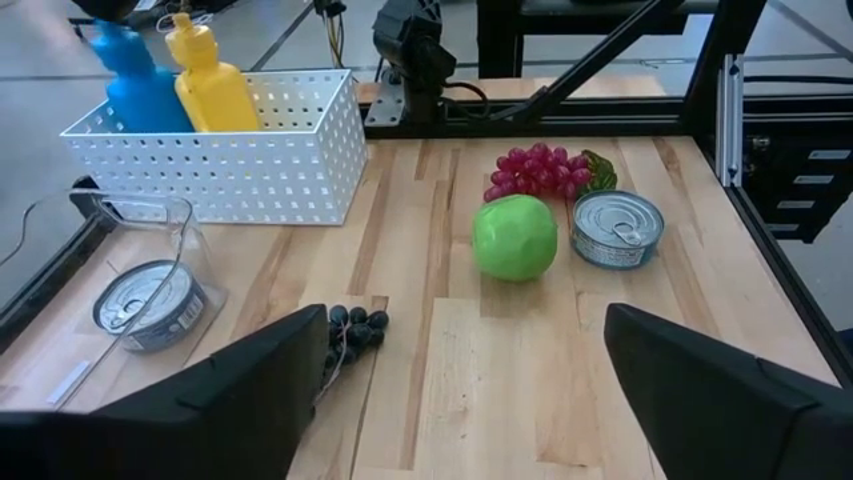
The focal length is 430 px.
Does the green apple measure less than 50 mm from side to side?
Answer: No
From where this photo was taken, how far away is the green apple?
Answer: Roughly 373 mm from the viewpoint.
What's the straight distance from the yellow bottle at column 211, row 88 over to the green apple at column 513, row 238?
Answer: Straight line: 366 mm.
